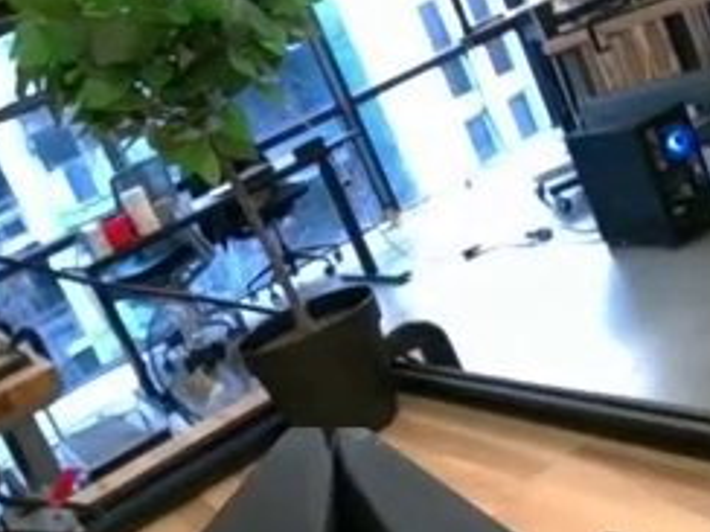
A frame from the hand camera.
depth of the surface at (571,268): 391 cm
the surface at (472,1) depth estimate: 520 cm
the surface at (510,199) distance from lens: 482 cm
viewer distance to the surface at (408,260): 495 cm
